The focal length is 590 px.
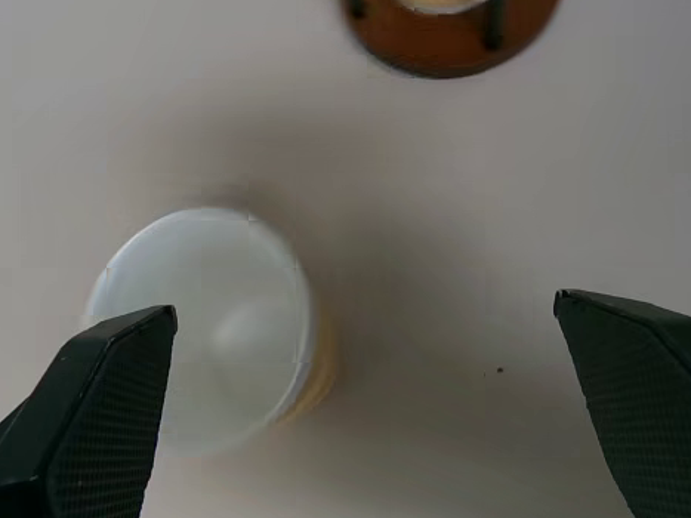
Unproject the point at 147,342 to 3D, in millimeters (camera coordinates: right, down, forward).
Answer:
(-30, 13, 88)

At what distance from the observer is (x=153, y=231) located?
18.4cm

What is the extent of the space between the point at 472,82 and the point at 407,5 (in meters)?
0.047

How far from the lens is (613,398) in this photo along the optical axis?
91 millimetres

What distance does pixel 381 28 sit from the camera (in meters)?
0.267

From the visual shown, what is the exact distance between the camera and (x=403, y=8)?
26.6 cm

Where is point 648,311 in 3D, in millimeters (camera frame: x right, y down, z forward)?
(43, 7, 86)

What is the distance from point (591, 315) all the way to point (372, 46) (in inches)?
7.97

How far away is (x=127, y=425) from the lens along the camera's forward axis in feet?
0.255

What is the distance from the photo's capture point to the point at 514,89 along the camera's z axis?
0.254 metres

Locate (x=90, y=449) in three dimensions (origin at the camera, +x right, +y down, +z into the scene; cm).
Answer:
(-3.0, 2.2, 6.6)

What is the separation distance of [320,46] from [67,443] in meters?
0.248

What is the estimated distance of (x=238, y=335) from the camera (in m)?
0.222

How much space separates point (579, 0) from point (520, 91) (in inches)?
1.88

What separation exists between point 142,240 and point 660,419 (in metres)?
0.152

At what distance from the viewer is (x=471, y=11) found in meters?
0.257

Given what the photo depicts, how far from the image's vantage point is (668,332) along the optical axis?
0.260ft
